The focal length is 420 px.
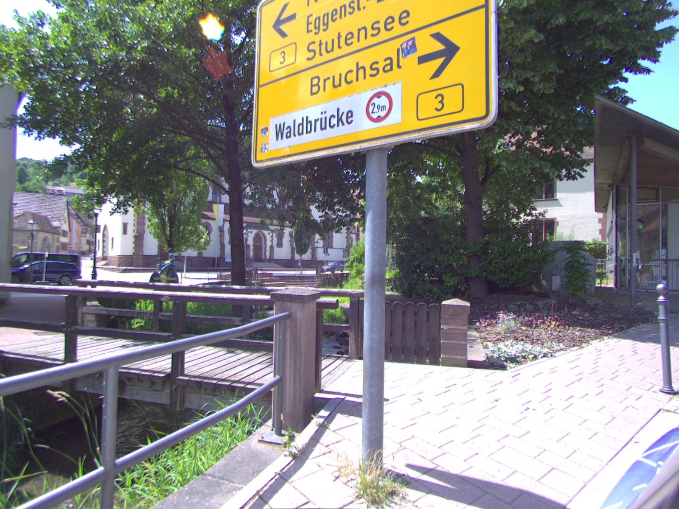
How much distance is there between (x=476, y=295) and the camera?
1260 cm

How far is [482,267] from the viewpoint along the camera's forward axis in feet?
41.2

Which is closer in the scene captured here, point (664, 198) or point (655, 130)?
point (655, 130)

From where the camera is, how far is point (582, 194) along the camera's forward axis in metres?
31.1

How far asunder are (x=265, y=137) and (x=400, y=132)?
1152 mm

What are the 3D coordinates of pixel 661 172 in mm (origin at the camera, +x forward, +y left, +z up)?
(13974, -10143, 2493)

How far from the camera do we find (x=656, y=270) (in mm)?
14911

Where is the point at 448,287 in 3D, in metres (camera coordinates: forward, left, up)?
(13.01, -3.27, -0.96)

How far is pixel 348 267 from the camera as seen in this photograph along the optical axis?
22372mm

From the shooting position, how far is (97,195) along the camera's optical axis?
41.8 feet

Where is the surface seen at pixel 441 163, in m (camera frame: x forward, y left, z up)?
(17.10, -4.07, 3.51)

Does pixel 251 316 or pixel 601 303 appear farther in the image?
pixel 251 316

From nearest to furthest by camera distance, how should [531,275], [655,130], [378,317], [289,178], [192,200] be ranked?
[655,130]
[531,275]
[378,317]
[289,178]
[192,200]

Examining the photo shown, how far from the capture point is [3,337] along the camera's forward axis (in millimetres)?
6528

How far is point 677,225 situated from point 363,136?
16.1 meters

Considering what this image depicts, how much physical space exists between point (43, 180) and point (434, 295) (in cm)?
1071

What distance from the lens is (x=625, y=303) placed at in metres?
10.4

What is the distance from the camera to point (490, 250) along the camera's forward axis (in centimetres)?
1272

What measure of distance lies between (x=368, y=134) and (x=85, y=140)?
856cm

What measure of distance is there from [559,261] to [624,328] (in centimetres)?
686

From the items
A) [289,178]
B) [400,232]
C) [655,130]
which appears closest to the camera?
[655,130]

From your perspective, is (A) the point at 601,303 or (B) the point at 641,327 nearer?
(B) the point at 641,327

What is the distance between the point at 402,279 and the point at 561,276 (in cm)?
513
